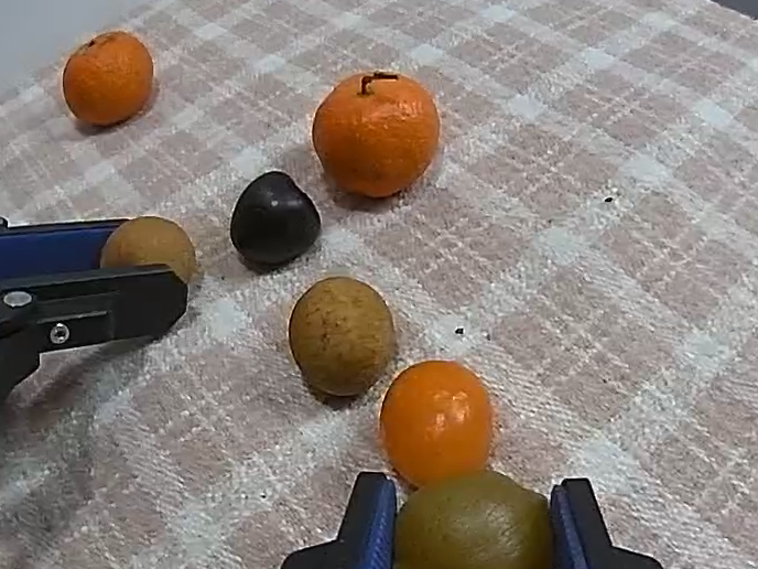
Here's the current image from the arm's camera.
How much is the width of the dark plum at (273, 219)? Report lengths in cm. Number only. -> 2.6
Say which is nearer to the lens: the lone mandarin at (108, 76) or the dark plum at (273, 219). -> dark plum
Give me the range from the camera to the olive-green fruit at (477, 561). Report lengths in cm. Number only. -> 11.0
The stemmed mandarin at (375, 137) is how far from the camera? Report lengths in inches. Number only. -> 7.1
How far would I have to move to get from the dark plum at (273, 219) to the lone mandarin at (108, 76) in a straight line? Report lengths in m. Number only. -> 0.114
